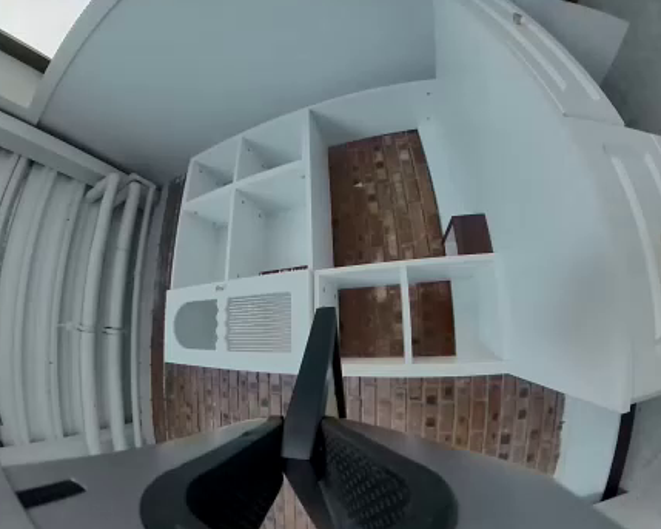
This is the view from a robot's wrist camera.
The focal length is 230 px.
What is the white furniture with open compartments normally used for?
Storing or displaying things
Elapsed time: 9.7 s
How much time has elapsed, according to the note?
9.7 s
how far point 194,93 from the shelf at 268,262
(Unit: cm) Tell me briefly.
Around 95.6 centimetres, point to point.
Report the depth value at the shelf at 268,262. (Unit: cm) Tell me briefly.
That's 101.8 centimetres.
Say the depth of point 483,114. (Unit: cm) Tell me briefly.
I'd estimate 53.3 centimetres.
Say which is more distant from the camera: point 219,196 or point 339,204. Tell me briefly.
Point 339,204 is deeper.
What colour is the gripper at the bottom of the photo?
Black
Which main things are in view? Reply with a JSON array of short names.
["shelving unit", "brick surface", "pipes", "wall", "gripper"]
